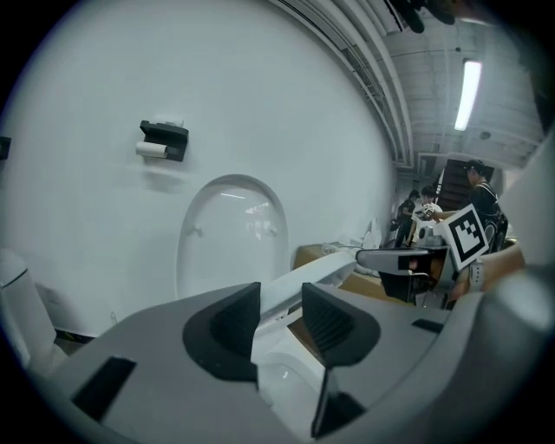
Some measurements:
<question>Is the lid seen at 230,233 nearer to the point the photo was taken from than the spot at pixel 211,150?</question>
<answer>Yep</answer>
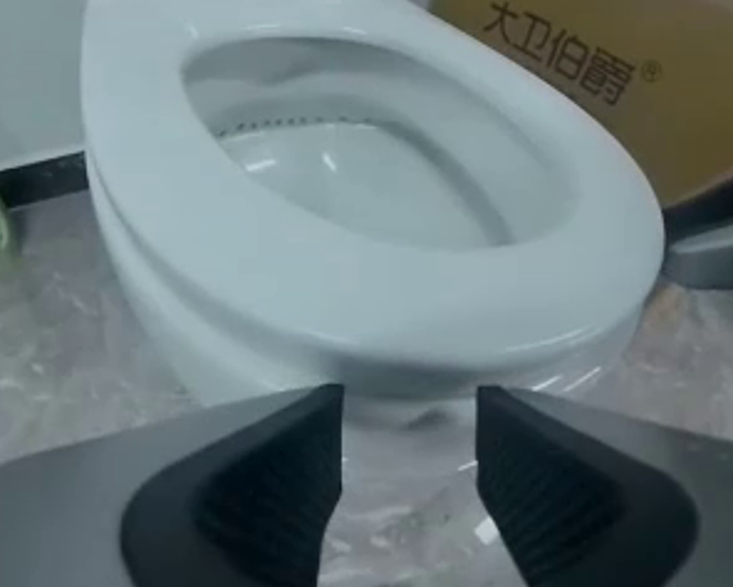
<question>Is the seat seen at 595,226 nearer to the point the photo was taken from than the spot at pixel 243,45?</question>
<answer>Yep</answer>
